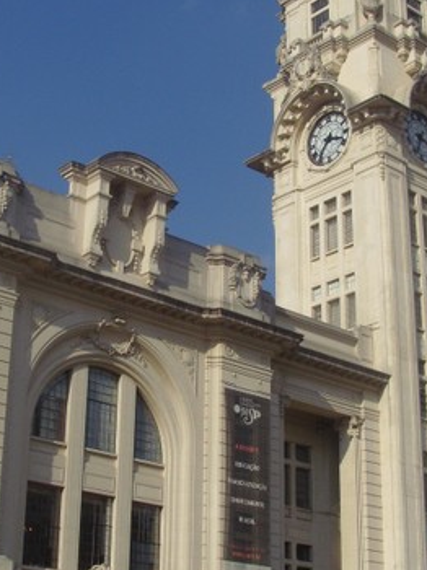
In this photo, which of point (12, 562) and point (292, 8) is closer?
point (12, 562)

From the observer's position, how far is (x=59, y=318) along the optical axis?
1591 inches

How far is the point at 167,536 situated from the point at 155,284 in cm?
913

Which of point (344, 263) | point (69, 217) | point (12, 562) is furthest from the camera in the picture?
point (344, 263)

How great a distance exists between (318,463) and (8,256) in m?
18.6

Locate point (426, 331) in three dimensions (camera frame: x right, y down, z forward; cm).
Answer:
(970, 212, 5352)

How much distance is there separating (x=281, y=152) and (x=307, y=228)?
4.51 meters

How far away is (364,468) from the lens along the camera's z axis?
48918 millimetres

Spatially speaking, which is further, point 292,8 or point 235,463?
point 292,8

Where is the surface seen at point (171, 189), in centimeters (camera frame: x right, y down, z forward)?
(-156, -359, 4411)

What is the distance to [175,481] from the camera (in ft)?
139

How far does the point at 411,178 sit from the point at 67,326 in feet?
72.2

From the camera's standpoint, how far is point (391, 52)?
187 ft

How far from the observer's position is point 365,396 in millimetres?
50481

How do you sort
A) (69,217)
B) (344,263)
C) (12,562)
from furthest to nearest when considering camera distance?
(344,263), (69,217), (12,562)

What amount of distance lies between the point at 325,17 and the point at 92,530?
3229 centimetres

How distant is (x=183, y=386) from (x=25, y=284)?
7.49 metres

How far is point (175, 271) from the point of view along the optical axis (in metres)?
44.9

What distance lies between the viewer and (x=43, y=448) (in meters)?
39.0

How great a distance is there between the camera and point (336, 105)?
56.8 meters

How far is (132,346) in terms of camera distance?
42519 millimetres

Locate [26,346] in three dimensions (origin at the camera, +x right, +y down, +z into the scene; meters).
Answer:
(-6.20, 2.03, 39.01)
